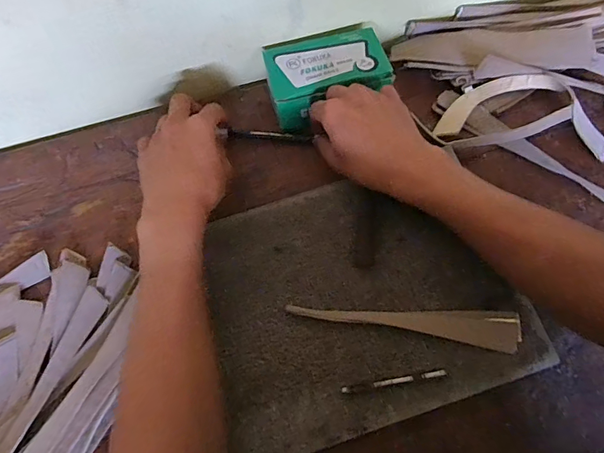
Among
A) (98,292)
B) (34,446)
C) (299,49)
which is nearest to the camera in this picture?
(34,446)

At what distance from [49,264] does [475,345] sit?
0.393 meters

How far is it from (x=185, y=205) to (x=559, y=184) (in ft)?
1.195

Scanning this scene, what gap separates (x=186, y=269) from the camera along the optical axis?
310 mm

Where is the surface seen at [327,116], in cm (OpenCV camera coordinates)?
(2.2, -9.4, 34.9)

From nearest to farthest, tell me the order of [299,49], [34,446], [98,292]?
1. [34,446]
2. [98,292]
3. [299,49]

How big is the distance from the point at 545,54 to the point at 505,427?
374 millimetres

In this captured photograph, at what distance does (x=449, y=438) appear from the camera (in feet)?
1.158

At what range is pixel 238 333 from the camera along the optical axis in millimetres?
355

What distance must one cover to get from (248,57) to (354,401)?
35.2 centimetres

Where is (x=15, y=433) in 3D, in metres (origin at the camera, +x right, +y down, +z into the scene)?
(-0.227, 0.165, 0.333)

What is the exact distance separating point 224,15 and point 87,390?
350mm

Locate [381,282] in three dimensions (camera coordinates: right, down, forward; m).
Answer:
(0.072, 0.051, 0.369)

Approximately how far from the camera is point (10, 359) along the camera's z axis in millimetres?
361

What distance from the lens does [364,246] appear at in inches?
14.97

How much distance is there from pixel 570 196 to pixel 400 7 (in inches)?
10.48

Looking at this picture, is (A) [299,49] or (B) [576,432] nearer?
(B) [576,432]

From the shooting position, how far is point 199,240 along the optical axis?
33.1 centimetres

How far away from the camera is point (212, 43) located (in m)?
0.414

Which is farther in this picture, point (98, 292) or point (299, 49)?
point (299, 49)

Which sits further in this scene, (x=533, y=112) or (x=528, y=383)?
(x=533, y=112)

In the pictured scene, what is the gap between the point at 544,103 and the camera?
0.426 m

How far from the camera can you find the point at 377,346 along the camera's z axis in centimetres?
35.0
